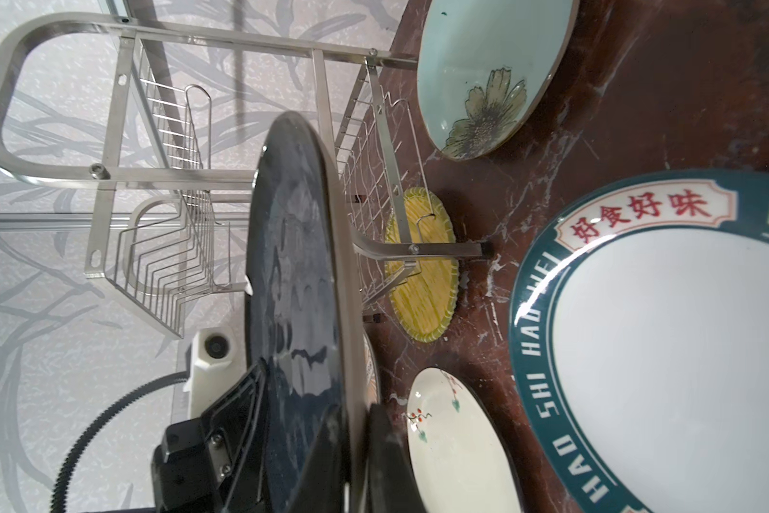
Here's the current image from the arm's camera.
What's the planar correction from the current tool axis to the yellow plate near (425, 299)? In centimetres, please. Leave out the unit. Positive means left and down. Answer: (-9.8, 16.6)
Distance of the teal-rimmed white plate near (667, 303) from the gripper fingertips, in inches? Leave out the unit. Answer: 7.4
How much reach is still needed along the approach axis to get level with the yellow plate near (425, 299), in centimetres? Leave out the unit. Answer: 26.7
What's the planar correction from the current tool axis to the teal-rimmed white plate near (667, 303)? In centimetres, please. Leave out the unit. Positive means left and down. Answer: (-17.1, 2.2)
